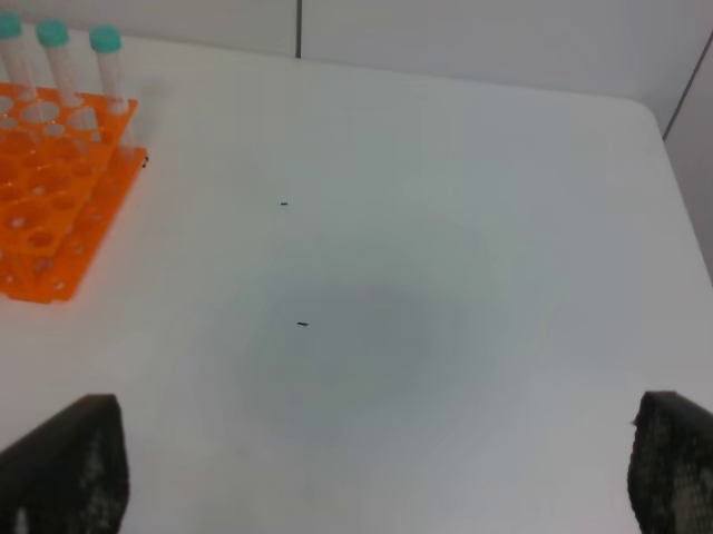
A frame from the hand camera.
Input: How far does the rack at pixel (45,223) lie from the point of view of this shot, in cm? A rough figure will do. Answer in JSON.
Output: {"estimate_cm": 45}
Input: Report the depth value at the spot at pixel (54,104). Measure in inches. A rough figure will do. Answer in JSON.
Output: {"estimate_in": 21}
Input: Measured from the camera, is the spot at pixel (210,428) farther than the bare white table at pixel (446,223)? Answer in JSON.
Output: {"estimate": false}
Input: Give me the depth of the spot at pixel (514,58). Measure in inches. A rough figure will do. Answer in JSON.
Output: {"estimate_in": 27}
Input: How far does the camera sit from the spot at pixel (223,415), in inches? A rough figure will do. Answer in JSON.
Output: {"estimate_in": 17}
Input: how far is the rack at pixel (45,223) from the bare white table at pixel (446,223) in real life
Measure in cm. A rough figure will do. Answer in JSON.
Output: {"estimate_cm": 30}
